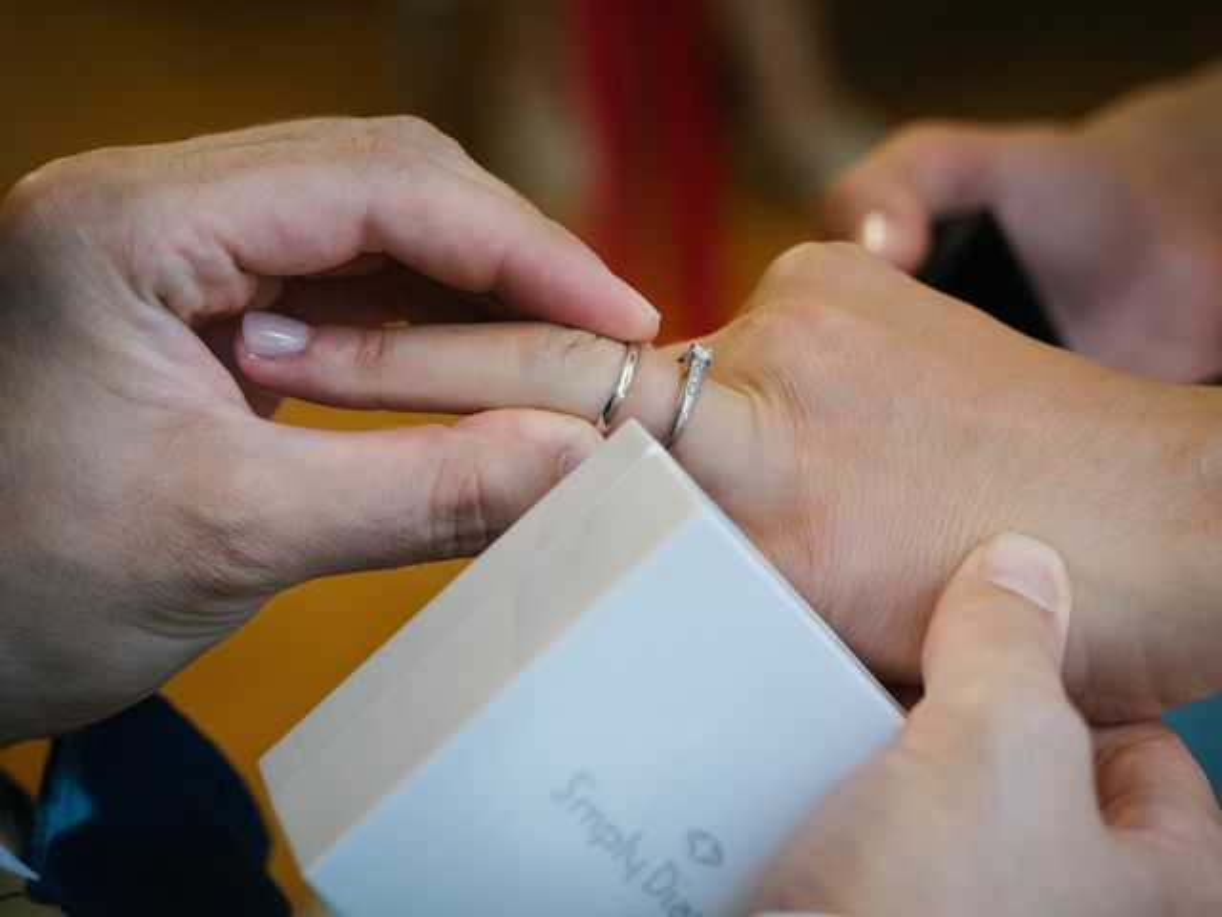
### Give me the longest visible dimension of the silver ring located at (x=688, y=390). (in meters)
0.019 meters

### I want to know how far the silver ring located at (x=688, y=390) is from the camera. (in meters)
0.328 meters

